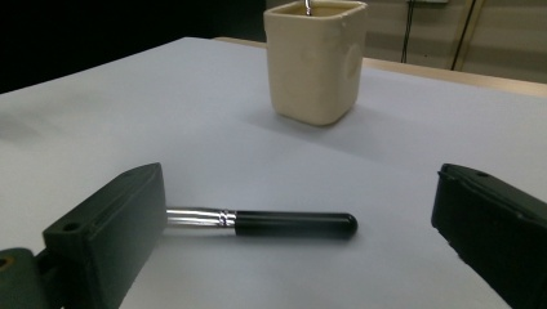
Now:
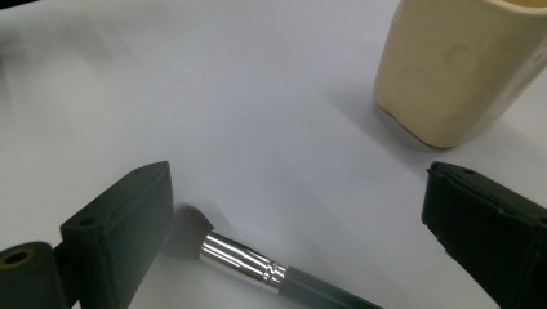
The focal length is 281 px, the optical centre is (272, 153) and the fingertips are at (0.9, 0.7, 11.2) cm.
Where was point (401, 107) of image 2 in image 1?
[292, 104]
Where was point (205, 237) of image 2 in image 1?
[166, 213]
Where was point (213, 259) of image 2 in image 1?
[177, 228]
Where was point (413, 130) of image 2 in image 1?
[305, 119]
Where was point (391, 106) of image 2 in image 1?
[286, 107]
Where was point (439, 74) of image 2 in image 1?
[303, 69]
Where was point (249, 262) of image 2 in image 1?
[205, 216]
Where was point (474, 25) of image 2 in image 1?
[307, 31]
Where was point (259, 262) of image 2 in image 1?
[213, 213]
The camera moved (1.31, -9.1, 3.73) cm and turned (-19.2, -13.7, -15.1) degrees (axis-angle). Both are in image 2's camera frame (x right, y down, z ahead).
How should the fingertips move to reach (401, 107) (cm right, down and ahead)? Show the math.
In image 1: (292, 104)
Lens distortion: small
Corrected for the turn = (292, 104) rotated by (19.2, 13.7, 15.1) degrees = (398, 10)
Parallax in y = 10 - 107 = -97 px
Pixels from centre = 10 - 153 = -143 px
Depth = (focal length * move down - pixels from centre * move ahead) / parallax = (281 * (-9.1) - (-143) * 3.73) / (-97) = (-2557.1 - (-533.39)) / (-97) = -2023.71 / (-97) = 20.9 cm
Right of the camera = (x - centre x) * depth / focal length = (401 - 272) * 20.9 / 281 = 9.6 cm
Down from the camera = (y - centre y) * depth / focal length = (107 - 153) * 20.9 / 281 = -3.4 cm
From the fingertips = (right, down, depth) - fingertips = (9.6, -3.4, 20.9) - (0.9, 0.7, 11.2) = (8.7, -4.1, 9.7) cm
Between the fingers? no
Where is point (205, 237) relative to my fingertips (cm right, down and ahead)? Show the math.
In image 1: (166, 213)
Lens distortion: small
Corrected for the turn = (166, 213) rotated by (19.2, 13.7, 15.1) degrees = (239, 98)
Parallax in y = 98 - 237 = -139 px
Pixels from centre = 98 - 153 = -55 px
Depth = (focal length * move down - pixels from centre * move ahead) / parallax = (281 * (-9.1) - (-55) * 3.73) / (-139) = (-2557.1 - (-205.15)) / (-139) = -2351.95 / (-139) = 16.9 cm
Right of the camera = (x - centre x) * depth / focal length = (205 - 272) * 16.9 / 281 = -4.0 cm
Down from the camera = (y - centre y) * depth / focal length = (237 - 153) * 16.9 / 281 = 5.1 cm
From the fingertips = (right, down, depth) - fingertips = (-4.0, 5.1, 16.9) - (0.9, 0.7, 11.2) = (-4.9, 4.4, 5.7) cm
Between the fingers? no
